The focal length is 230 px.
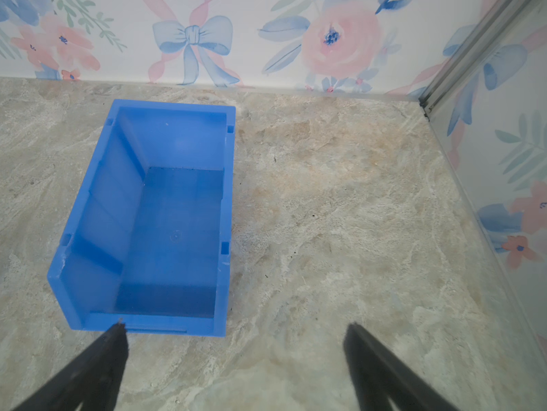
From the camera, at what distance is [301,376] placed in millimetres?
272

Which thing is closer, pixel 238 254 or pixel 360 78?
pixel 238 254

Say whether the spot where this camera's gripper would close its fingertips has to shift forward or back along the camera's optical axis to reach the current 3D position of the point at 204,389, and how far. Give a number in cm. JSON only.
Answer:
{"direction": "forward", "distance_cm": 15.3}

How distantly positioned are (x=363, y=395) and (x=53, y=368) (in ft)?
1.06

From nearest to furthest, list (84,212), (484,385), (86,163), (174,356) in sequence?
(84,212), (174,356), (484,385), (86,163)

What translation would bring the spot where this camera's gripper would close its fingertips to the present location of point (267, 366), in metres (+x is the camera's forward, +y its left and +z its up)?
(0.176, -0.007, -0.124)

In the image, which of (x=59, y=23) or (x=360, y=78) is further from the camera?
(x=360, y=78)

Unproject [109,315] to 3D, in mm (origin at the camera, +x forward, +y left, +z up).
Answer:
(208, 164, -103)

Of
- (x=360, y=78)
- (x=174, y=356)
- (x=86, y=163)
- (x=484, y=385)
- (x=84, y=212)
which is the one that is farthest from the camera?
(x=360, y=78)

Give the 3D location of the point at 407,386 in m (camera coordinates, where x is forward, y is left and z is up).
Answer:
(0.069, -0.035, -0.046)

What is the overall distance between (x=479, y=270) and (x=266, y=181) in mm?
326

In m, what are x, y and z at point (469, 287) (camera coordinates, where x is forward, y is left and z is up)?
(0.360, -0.263, -0.105)

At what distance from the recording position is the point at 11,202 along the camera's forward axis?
285 mm

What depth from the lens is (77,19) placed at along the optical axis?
348mm

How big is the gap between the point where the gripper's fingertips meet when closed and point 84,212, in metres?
0.20

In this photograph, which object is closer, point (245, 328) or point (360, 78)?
point (245, 328)

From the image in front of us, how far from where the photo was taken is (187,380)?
24.7 centimetres

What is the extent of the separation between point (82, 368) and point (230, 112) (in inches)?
10.43

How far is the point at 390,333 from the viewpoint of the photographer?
312 mm

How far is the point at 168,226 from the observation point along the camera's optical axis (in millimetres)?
311

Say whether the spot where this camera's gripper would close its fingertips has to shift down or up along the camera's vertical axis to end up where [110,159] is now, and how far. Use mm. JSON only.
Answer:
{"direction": "up", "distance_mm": 99}

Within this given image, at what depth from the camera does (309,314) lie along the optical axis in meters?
0.30

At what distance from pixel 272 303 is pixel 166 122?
0.847ft

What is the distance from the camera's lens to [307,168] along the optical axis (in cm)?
40.4

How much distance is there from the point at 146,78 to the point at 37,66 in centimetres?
20.9

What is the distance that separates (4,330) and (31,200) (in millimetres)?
167

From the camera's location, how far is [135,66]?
1.402 ft
